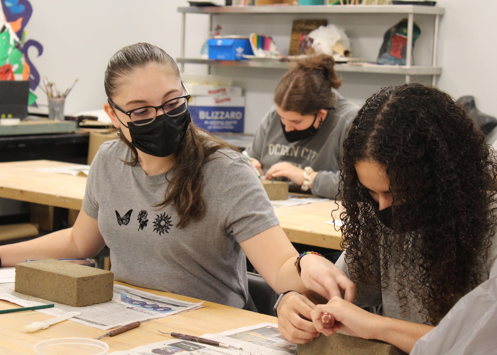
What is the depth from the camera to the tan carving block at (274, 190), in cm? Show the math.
Opposite edges: (262, 185), (288, 185)
True span parallel to the image plane: about 11.7 cm
Apparent span = 288 - 262 = 26 px
Focal length: about 550 px
Distance from the camera = focal length * true span / apparent span = 550 * 11.7 / 26 = 247.5 cm
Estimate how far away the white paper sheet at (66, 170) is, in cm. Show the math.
Opposite edges: (36, 169), (88, 172)
True span parallel to the image plane: about 27.3 cm
Apparent span = sqrt((88 - 36)^2 + (172 - 169)^2) = 52 px
Distance from the camera = focal length * true span / apparent span = 550 * 27.3 / 52 = 288.8 cm
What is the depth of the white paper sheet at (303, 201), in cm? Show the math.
Opposite edges: (272, 205), (328, 198)
True span parallel to the image plane: about 25.8 cm
Apparent span = sqrt((328 - 272)^2 + (205 - 198)^2) = 56 px
Distance from the camera = focal length * true span / apparent span = 550 * 25.8 / 56 = 253.4 cm
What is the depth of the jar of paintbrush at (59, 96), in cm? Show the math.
Opposite edges: (77, 79), (49, 119)
True span parallel to the image plane: about 34.7 cm
Apparent span = sqrt((77 - 49)^2 + (119 - 79)^2) = 49 px
Distance from the camera = focal length * true span / apparent span = 550 * 34.7 / 49 = 389.5 cm
